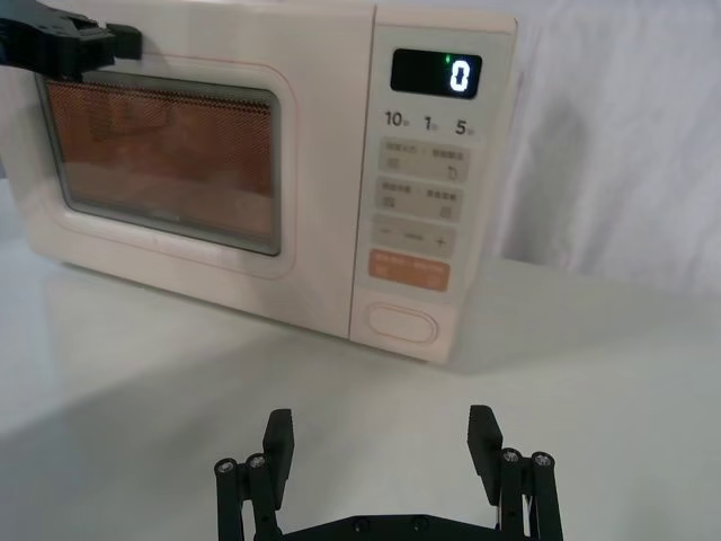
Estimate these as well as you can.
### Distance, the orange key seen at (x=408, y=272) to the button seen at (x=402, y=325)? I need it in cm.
5 centimeters.

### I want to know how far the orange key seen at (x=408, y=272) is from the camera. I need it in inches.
13 inches.

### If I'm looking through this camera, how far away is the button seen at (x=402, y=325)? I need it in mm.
341 millimeters.

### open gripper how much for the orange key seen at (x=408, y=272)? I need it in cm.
2 centimeters.

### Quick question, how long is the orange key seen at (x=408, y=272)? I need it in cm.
6 centimeters.

